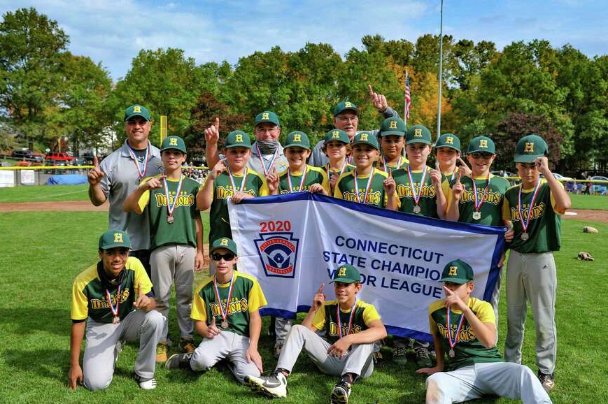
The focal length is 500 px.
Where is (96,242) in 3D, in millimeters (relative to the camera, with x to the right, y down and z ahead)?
(-5523, 1097, 13671)

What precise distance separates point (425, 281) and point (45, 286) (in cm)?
706

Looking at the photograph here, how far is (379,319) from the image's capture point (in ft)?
17.6

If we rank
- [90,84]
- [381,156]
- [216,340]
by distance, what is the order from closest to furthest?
1. [216,340]
2. [381,156]
3. [90,84]

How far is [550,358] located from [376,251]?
221cm

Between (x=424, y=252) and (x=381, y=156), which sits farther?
(x=381, y=156)

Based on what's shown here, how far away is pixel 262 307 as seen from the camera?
20.4ft

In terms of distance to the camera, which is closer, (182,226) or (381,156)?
(182,226)

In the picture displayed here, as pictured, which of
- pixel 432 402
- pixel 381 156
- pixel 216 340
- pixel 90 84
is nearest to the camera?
pixel 432 402

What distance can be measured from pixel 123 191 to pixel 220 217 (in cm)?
124

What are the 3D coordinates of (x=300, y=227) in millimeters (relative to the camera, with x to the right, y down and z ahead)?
(-41, 319, 6281)

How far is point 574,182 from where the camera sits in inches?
1719

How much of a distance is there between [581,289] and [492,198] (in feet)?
17.5

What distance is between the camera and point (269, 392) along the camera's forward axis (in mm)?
4841

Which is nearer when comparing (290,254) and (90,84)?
(290,254)

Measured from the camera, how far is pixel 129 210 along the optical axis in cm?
611

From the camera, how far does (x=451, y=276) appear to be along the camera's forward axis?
481cm

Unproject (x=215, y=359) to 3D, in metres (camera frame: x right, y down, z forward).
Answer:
(-0.95, 1.68, 5.39)

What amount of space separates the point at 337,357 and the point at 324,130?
46.6m

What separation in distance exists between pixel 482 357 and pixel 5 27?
2655 inches

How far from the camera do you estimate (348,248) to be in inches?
243

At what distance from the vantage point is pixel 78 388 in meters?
5.17

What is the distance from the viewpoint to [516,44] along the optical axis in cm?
5551
